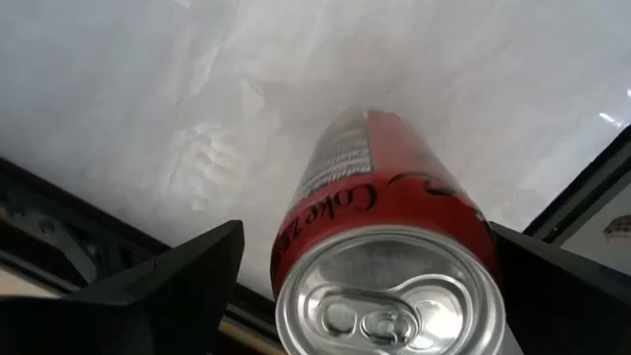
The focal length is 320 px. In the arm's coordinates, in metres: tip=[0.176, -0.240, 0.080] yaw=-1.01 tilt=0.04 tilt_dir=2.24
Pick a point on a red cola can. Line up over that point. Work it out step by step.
Red cola can: at (385, 248)
Where the gripper would land: (347, 236)
Offset right in the picture ~ 0.007 m
Offset up in the picture ~ 0.018 m (measured in the arm's xy plane; from this camera angle, the point appears below the landing spot)
Picture right, in the arm's axes = (cos(yaw), sin(yaw)) = (cos(-1.01), sin(-1.01)) = (0.532, -0.847)
Picture up, in the arm's axes = (-sin(yaw), cos(yaw)) = (0.847, 0.532)
Move = offset right * picture right + offset up * picture up = 0.007 * (0.532, -0.847) + 0.018 * (0.847, 0.532) = (0.019, 0.004) m
Goal = tip + move = (0.176, -0.240) + (0.019, 0.004) = (0.195, -0.236) m
Distance to move = sqrt(0.019**2 + 0.004**2) = 0.019 m
Already lined up (within 0.02 m)? 0.019 < 0.02, so yes
